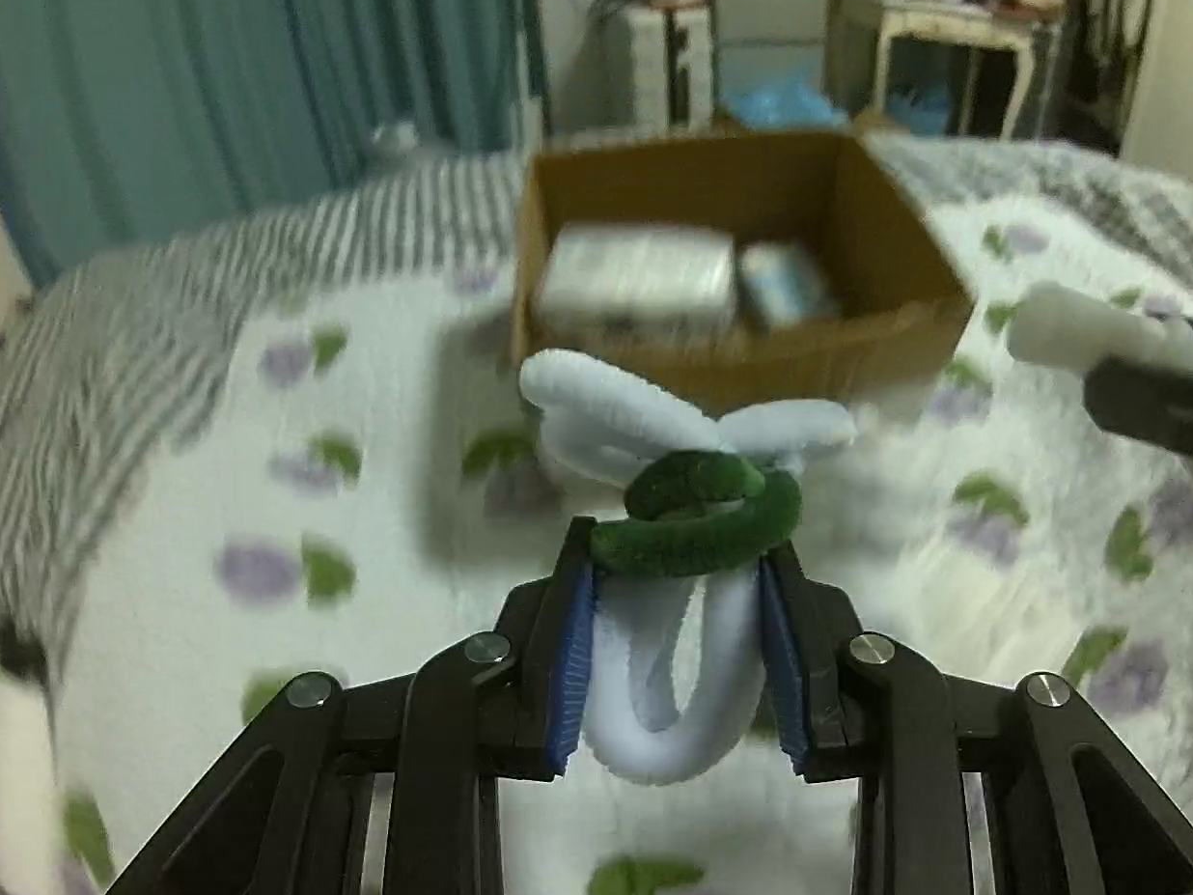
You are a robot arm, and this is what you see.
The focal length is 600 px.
real length of the plastic-wrapped white pack located at (x=611, y=279)	8.4 centimetres
the plastic-wrapped white pack located at (x=611, y=279) range from camera	24.9 centimetres
est. distance the cardboard box located at (x=815, y=188) to the plastic-wrapped white pack located at (x=611, y=279)	22.3 centimetres
